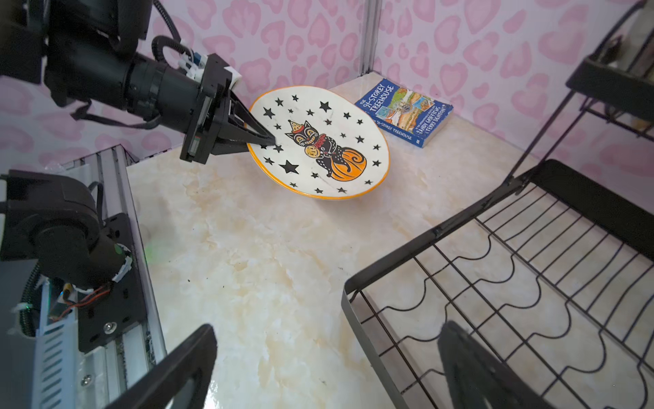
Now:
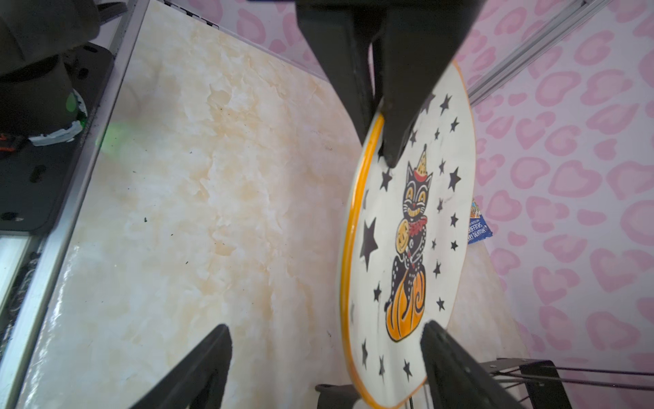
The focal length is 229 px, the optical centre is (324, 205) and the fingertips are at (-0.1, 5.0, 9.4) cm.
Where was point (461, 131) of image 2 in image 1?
[302, 94]
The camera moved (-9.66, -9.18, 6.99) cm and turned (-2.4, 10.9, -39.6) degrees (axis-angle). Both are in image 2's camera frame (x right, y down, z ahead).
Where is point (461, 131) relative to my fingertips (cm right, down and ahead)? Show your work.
Match in image 1: (302, 94)
Lens distortion: small
Without the rotation = (302, 94) rotated by (2.4, -10.9, 39.6) degrees = (342, 79)
Disparity in x = 342 - 461 = -119 px
Pixels from centre = 342 - 324 = 18 px
Depth = (focal length * move right - pixels from centre * move ahead) / disparity = (229 * (-9.66) - 18 * 6.99) / (-119) = (-2212.14 - 125.82) / (-119) = -2337.96 / (-119) = 19.6 cm
Right of the camera: about 11.6 cm
Down from the camera: about -5.9 cm
From the fingertips = (right, down, depth) - fingertips = (11.6, -5.9, 19.6) - (-0.1, 5.0, 9.4) = (11.7, -10.9, 10.2) cm
Is that point where the fingertips would close? no
